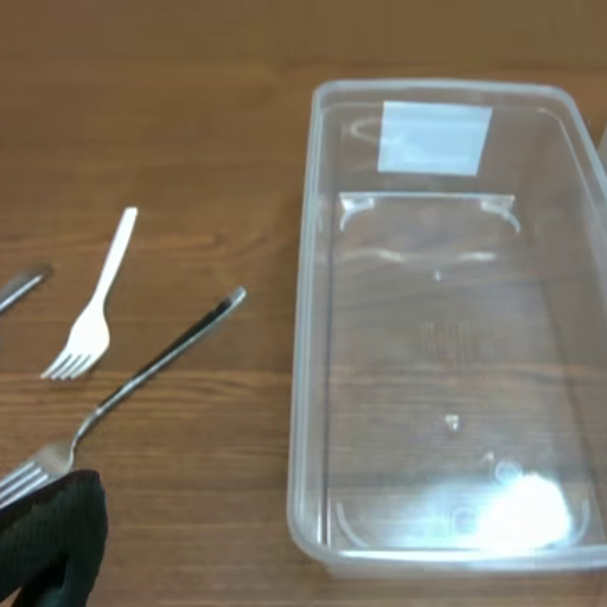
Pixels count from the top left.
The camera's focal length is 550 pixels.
How distant is the pale silvery utensil handle @ <37, 272> from the gripper fingertips? Roughly is fine.
Answer:
39 cm
I need to know whether the metal handle @ <228, 304> is less than 70 cm from the hand's fingertips. Return a boolean.
Answer:
True
How far does the hand need to go straight ahead to be even with the white fork @ <90, 336>? Roughly is fine.
Answer:
25 cm
Give me the side offset to the white fork @ <90, 336>, measured from the fingertips. Roughly is fine.
Answer:
Left 19 cm
